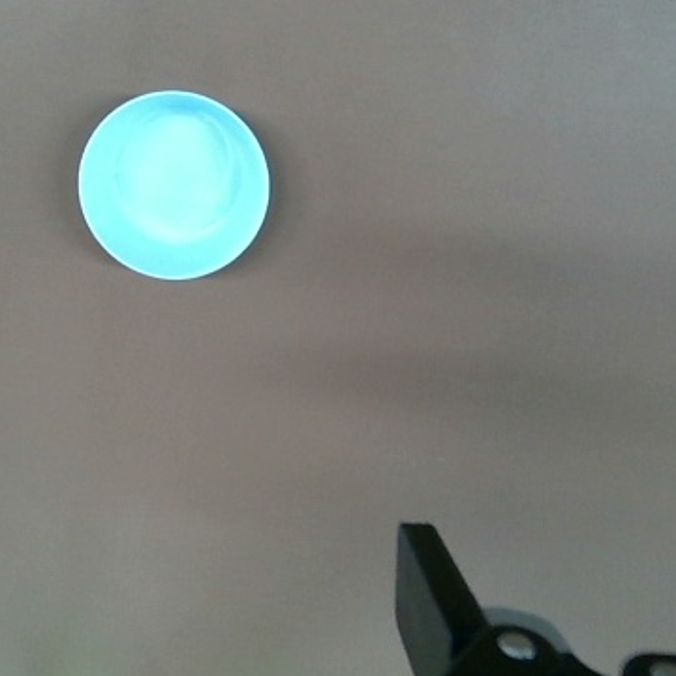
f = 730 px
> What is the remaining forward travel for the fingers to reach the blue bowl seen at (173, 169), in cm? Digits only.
34.3
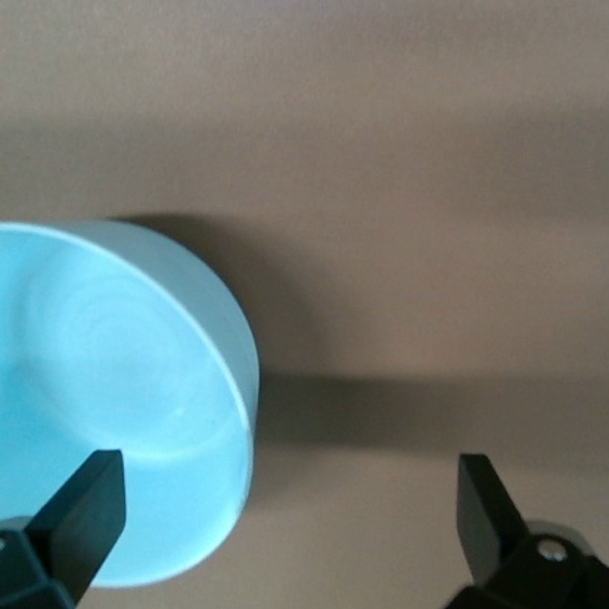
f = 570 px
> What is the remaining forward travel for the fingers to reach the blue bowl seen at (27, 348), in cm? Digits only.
4.4
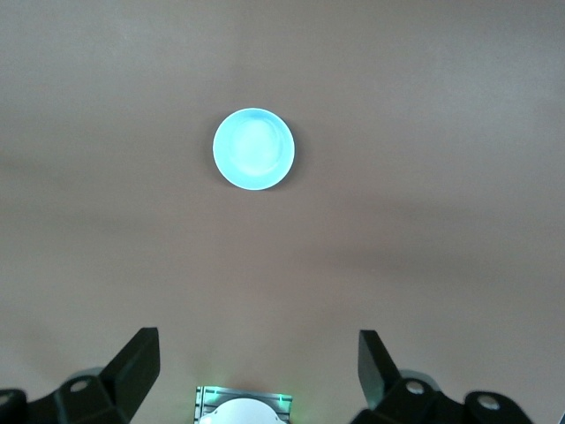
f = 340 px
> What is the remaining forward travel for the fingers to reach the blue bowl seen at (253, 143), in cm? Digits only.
39.2
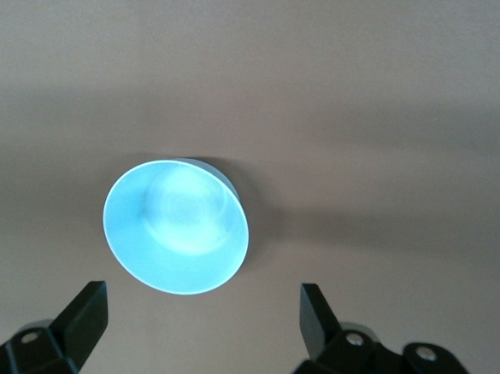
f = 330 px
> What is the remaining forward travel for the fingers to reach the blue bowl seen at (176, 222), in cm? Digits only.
14.4
